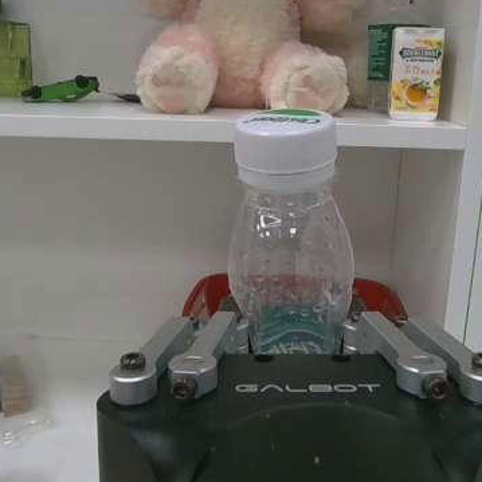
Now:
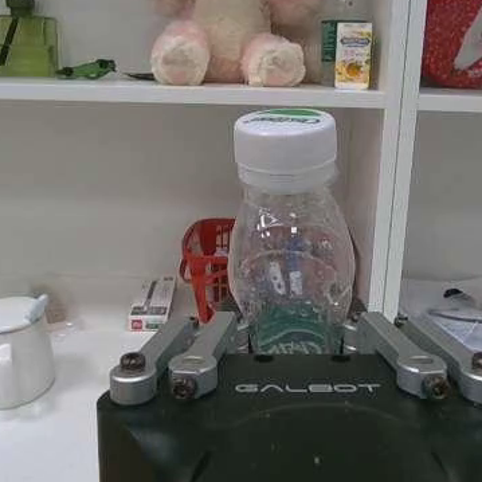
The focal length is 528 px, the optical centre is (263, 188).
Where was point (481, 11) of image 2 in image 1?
out of view
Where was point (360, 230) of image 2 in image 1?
[418, 305]
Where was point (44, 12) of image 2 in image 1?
[16, 16]
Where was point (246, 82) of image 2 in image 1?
[267, 108]
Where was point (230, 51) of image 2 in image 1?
[245, 67]
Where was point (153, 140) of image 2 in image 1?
[150, 175]
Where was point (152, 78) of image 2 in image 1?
[140, 102]
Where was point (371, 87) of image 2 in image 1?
[440, 118]
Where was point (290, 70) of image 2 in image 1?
[329, 93]
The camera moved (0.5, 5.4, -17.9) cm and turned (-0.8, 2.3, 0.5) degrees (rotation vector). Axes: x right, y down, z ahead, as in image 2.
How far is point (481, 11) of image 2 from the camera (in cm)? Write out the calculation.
Same point in image 1: out of view, so can't triangulate
Depth by eye ≈ 73.5 cm
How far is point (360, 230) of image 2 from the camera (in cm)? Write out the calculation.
Same point in image 1: (418, 305)
Lens distortion: small
With the camera's turn undone = (418, 305) rotated by (0.8, -2.3, -0.5) degrees = (396, 295)
Parallax in y = 295 − 230 = 65 px
Pixels from centre = 295 − 188 = 107 px
Depth = (focal length × move down − pixels from centre × move ahead) ÷ parallax = (528 × 5.4 − 107 × (-17.9)) ÷ 65 = (2851.2 − (-1915.3)) ÷ 65 = 4766.5 ÷ 65 = 73.3 cm
